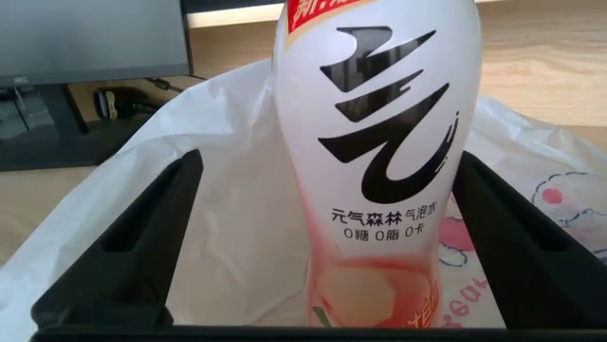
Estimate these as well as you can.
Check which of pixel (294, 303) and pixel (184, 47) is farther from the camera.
pixel (184, 47)

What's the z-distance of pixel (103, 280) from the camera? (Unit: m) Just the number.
0.066

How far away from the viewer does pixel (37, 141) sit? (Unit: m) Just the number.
0.530

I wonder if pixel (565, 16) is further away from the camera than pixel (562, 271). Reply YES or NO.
YES.

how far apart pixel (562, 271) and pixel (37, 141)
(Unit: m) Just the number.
0.689

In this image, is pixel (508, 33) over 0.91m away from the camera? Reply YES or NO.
NO.

